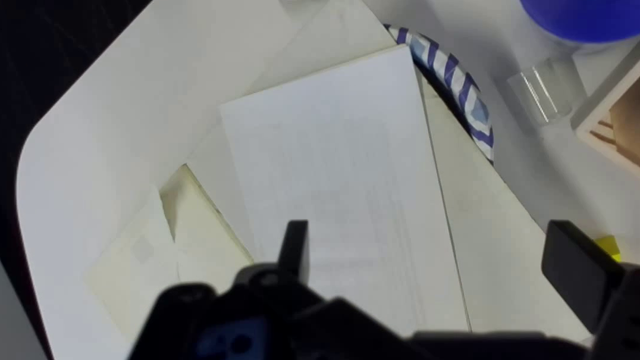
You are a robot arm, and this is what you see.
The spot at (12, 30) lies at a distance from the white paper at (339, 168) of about 79 inches.
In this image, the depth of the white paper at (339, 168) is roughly 11 inches.
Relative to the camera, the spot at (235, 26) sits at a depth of 13 inches.
